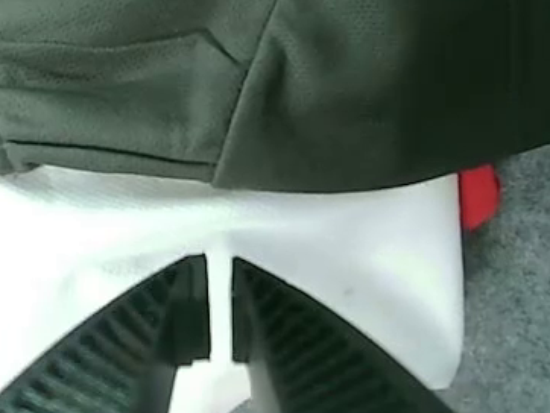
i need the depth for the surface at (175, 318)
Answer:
12.0 cm
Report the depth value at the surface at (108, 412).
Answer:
9.1 cm
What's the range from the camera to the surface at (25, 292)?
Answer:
16.5 cm
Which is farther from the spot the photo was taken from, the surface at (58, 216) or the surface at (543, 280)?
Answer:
the surface at (543, 280)
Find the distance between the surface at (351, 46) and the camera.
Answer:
16.1 cm
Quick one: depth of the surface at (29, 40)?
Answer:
16.2 cm
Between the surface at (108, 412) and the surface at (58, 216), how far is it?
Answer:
8.1 cm
